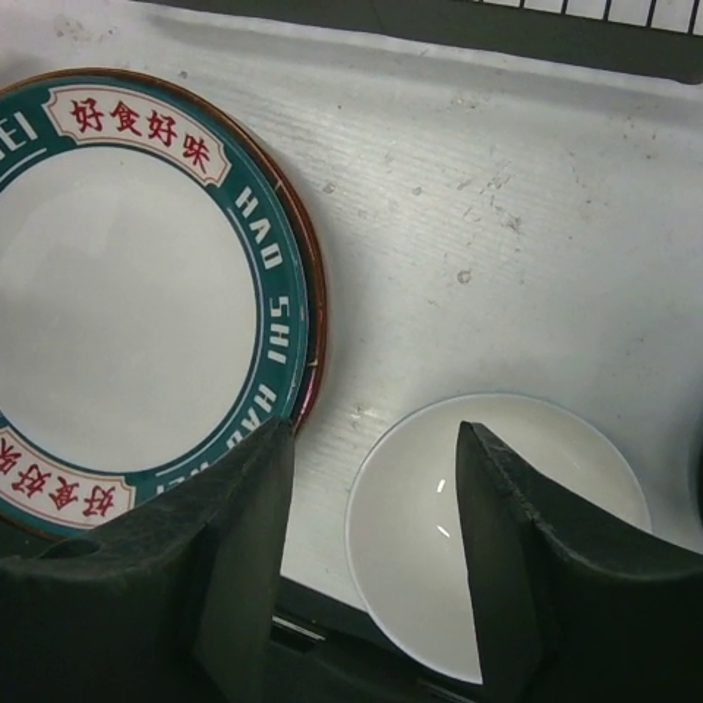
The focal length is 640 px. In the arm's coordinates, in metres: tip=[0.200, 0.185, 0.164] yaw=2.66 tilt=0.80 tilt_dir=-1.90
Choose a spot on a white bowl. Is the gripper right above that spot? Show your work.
White bowl: at (406, 513)
Spot straight below the gripper: (430, 360)
Error right in the image ≈ -0.008 m
Error up in the image ≈ -0.066 m
Image right, in the arm's axes = (cos(yaw), sin(yaw)) = (cos(2.66), sin(2.66)) = (-0.886, 0.463)
Image up, in the arm's axes = (-sin(yaw), cos(yaw)) = (-0.463, -0.886)
Move = error right · image right + error up · image up = -0.008 · (-0.886, 0.463) + (-0.066) · (-0.463, -0.886) = (0.038, 0.055) m
Goal = tip + move = (0.200, 0.185) + (0.038, 0.055) = (0.238, 0.240) m
Length of the move = √(0.038² + 0.055²) = 0.067 m
Lined up (within 0.02 m)? 0.067 ≥ 0.02, so no
